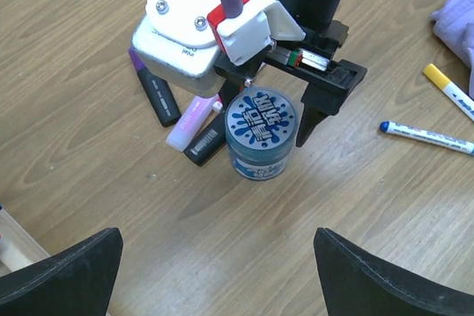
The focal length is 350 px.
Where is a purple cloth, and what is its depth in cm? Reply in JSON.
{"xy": [472, 25], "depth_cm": 35.6}
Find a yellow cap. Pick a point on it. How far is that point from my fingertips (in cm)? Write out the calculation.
Where the fingertips would meet: pixel (216, 235), depth ~ 14.9 cm
Yellow cap: pixel (432, 72), depth ~ 37.8 cm
Forward = object depth - fingertip depth = 37.8 - 14.9 = 22.9 cm
Right of the fingertips ~ 22.9 cm
Down from the fingertips ~ -15.1 cm
Total distance = sqrt(forward**2 + right**2 + down**2) = sqrt(22.9**2 + 22.9**2 + (-15.1)**2) = 35.7 cm
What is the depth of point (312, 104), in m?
0.20
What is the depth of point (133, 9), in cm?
43.4
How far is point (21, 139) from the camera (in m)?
0.39
